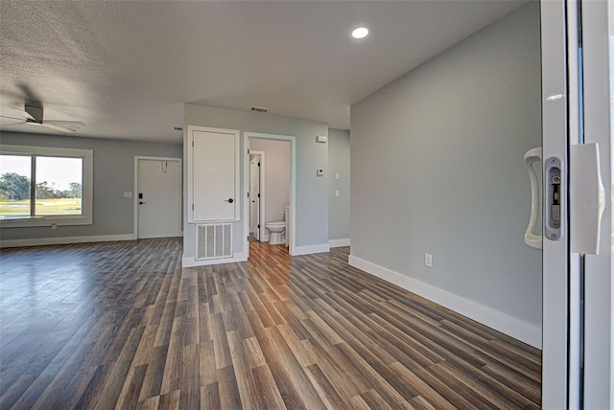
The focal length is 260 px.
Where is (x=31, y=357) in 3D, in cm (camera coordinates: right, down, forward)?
(-175, 97, 163)

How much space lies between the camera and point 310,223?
4.54 meters

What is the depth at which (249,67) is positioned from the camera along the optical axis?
2.65 m

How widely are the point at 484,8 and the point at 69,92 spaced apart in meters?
4.47

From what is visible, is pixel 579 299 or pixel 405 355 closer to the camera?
pixel 579 299

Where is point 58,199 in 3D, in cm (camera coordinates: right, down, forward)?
(-527, -11, 545)

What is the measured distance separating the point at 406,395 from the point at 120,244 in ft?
20.1

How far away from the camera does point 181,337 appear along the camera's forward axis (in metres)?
1.86

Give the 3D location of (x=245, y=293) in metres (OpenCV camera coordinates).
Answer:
(-0.65, 0.93, 2.70)

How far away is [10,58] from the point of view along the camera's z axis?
7.95ft

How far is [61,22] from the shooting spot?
1.94m

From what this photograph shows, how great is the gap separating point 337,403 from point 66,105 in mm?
4970

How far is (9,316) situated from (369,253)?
355 centimetres

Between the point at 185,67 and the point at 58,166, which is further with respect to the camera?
the point at 58,166

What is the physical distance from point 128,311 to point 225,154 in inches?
94.3

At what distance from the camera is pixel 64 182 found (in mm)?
5516

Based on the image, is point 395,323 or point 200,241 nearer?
point 395,323

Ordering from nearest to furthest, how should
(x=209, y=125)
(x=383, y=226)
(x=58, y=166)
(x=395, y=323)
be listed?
(x=395, y=323) → (x=383, y=226) → (x=209, y=125) → (x=58, y=166)

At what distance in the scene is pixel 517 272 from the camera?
6.01 ft

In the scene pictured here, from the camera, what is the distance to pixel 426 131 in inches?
99.1

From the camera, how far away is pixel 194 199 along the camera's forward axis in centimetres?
377

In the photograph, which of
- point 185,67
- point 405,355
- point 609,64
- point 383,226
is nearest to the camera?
point 609,64

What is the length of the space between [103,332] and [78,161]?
214 inches
